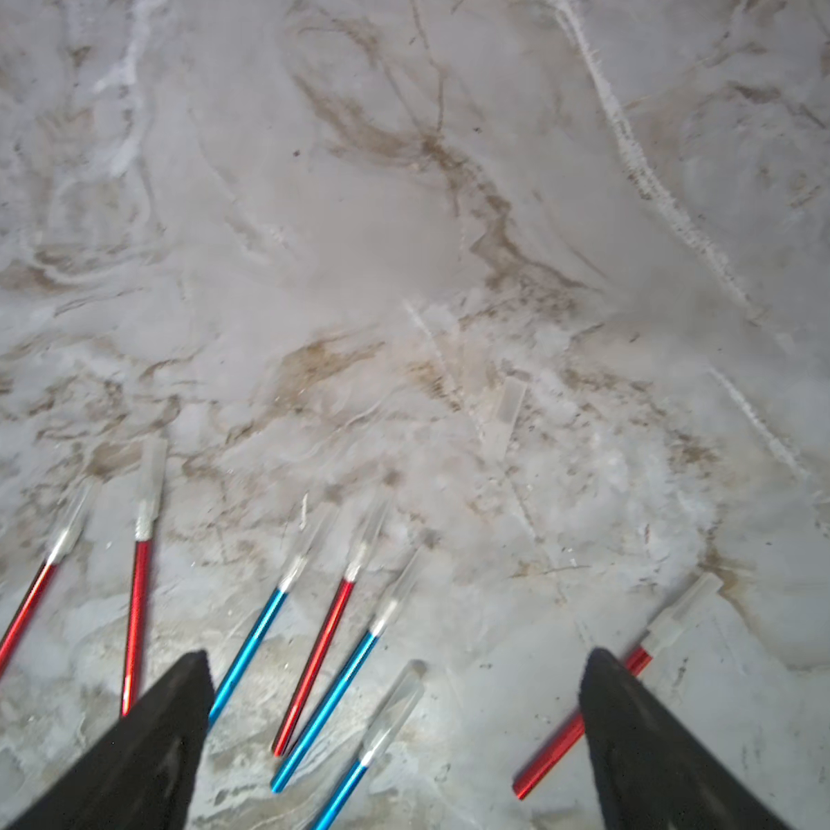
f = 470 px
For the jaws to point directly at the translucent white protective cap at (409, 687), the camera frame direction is down.
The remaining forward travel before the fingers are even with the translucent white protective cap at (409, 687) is 9.3 cm.
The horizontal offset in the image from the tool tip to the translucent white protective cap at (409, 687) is 0.5 cm right.
